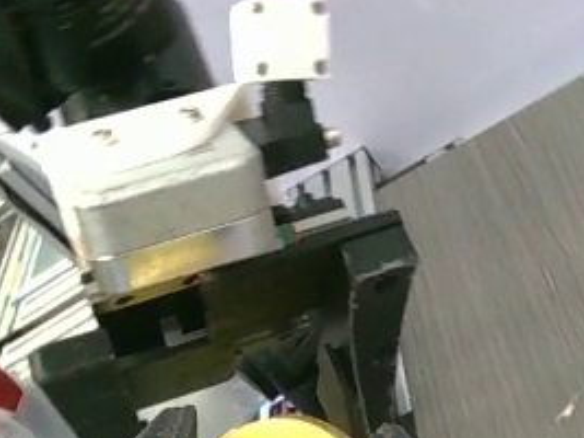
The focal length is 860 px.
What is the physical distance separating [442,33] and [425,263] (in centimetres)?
22.5

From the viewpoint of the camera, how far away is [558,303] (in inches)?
22.48

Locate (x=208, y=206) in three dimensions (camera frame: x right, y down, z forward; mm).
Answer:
(-18, -2, 187)

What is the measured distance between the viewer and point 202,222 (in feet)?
0.616

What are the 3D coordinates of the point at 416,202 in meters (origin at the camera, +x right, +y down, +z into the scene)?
(0.107, -0.013, 0.745)

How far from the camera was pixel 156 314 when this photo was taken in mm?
263

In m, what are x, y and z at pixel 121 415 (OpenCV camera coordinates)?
(-0.049, 0.056, 0.243)

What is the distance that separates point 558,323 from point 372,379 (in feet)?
1.074

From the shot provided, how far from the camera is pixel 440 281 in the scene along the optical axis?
65.7 cm

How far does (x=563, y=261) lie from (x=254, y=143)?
1.478 ft

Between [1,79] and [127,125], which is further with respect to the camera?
[1,79]

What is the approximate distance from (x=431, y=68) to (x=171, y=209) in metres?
0.652

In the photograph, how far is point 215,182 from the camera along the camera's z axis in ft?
0.608

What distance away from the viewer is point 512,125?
2.423ft

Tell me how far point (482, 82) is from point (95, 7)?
624 mm

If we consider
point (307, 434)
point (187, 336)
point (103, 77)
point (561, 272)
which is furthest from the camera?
point (561, 272)

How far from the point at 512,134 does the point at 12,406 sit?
1.854 feet

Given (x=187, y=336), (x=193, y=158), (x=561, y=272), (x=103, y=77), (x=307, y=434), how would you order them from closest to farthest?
(x=307, y=434) → (x=193, y=158) → (x=103, y=77) → (x=187, y=336) → (x=561, y=272)

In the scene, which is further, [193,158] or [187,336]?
[187,336]

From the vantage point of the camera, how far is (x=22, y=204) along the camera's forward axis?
2.755 ft

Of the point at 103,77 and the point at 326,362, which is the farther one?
the point at 326,362

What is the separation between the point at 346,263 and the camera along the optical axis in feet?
0.803

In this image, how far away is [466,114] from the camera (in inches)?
32.70
